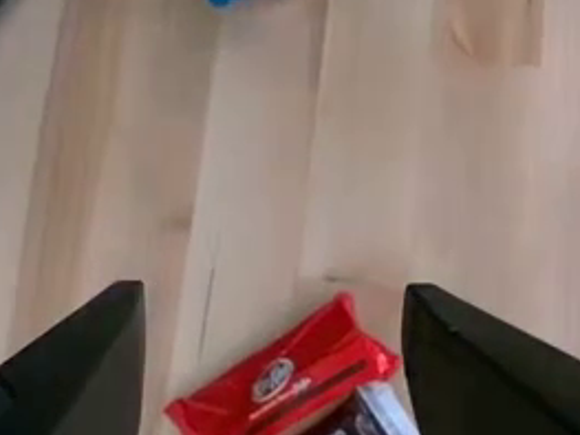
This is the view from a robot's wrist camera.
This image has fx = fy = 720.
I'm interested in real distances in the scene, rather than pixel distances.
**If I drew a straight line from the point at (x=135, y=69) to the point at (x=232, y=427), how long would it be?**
Roughly 6.3 inches.

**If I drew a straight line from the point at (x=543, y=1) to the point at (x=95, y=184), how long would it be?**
Roughly 7.9 inches.

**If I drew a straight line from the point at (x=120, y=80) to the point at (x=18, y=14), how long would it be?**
Roughly 2.6 inches.

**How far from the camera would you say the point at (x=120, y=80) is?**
That's 12.4 inches.

